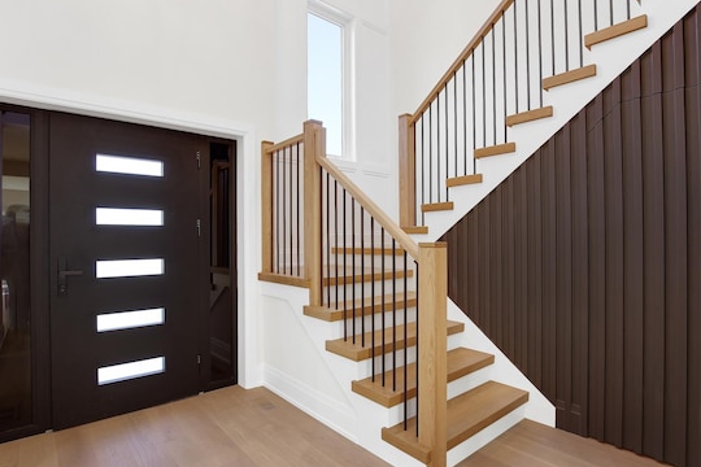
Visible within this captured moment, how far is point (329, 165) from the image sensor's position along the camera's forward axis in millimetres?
2616

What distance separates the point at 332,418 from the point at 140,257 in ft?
5.79

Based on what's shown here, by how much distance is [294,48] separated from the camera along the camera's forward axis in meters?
3.92

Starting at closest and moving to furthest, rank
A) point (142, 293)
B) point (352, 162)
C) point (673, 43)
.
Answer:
point (673, 43) < point (142, 293) < point (352, 162)

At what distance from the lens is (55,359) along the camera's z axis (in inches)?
91.9

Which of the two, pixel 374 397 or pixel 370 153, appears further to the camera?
pixel 370 153

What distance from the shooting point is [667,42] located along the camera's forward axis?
2138mm

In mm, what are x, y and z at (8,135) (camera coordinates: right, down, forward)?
(-2100, -601, 2227)

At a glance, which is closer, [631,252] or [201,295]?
[631,252]

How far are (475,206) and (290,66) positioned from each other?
236 centimetres

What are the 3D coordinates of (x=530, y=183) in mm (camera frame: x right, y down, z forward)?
(1229, -342, 2676)

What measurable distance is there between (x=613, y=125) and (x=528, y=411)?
1909mm

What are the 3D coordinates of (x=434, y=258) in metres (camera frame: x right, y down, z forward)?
(0.41, 0.13, 1.90)

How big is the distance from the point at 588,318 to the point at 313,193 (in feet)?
6.36

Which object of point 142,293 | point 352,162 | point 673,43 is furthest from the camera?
point 352,162

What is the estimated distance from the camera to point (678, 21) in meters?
2.10

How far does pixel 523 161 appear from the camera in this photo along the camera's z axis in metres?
2.71

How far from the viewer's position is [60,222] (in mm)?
2362

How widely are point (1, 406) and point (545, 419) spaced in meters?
3.42

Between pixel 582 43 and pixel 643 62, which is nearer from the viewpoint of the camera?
pixel 643 62

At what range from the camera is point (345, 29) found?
182 inches

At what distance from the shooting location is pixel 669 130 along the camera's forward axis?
2.14 m

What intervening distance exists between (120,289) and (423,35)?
415 cm
